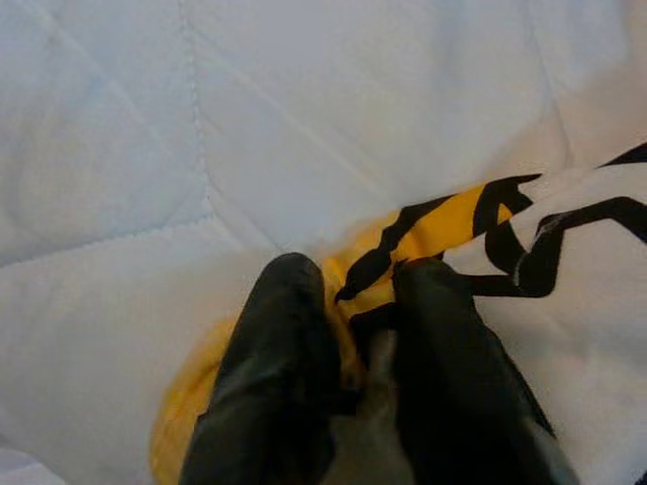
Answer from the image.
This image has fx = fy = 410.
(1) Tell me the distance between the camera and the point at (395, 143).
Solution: The depth is 109 millimeters.
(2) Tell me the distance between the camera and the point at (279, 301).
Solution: The depth is 75 millimeters.
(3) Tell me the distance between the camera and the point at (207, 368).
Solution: The depth is 88 millimeters.
